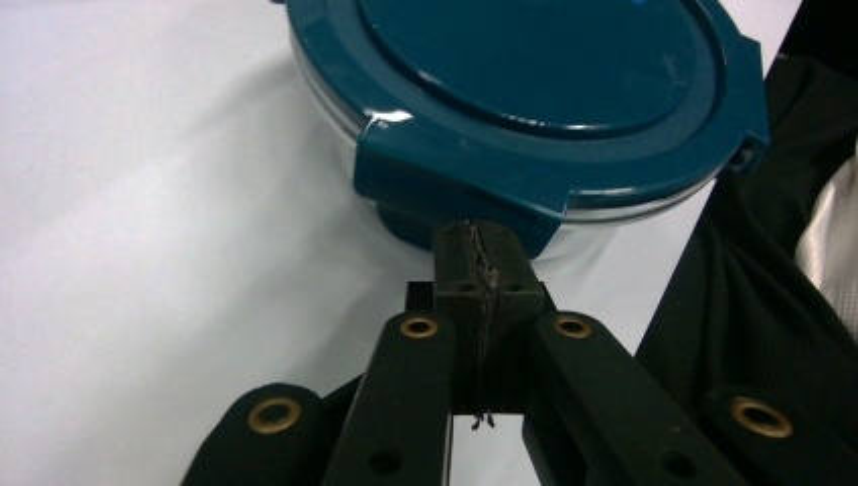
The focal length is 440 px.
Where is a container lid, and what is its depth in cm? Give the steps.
Location: (547, 92)
Edges: (340, 128), (767, 128)
Apparent size = 767 - 340 = 427 px
Physical size ~ 12.0 cm
Distance = focal length * physical size / apparent size = 440 * 12.0 / 427 = 12.4 cm
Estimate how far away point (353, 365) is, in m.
0.141
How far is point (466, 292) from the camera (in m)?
0.074
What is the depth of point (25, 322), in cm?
13.3
